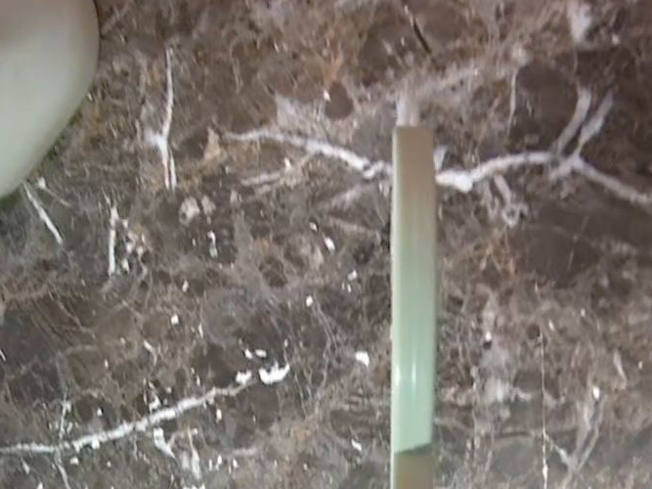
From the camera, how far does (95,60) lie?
441 millimetres

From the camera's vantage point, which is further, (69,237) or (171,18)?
(69,237)

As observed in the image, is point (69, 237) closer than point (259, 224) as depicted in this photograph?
No

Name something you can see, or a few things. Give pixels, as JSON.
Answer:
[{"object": "pale green brush", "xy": [413, 312]}]

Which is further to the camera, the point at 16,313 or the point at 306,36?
the point at 16,313

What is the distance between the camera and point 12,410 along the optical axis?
1.634 ft

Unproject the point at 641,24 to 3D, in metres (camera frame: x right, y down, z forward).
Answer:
(0.116, -0.073, 0.243)

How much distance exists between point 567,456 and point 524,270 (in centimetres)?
7.2

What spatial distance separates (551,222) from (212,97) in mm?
202

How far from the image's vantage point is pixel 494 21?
280mm

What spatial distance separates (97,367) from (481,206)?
0.917 feet

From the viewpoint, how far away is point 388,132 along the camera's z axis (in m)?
0.31

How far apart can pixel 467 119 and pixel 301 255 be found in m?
0.10

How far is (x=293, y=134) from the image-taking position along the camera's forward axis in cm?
34.3

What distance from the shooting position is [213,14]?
0.38 meters

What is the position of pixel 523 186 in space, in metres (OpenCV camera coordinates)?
(0.081, -0.020, 0.266)

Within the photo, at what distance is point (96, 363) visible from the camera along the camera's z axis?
0.44 m

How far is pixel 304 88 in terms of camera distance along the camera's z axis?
1.115 ft
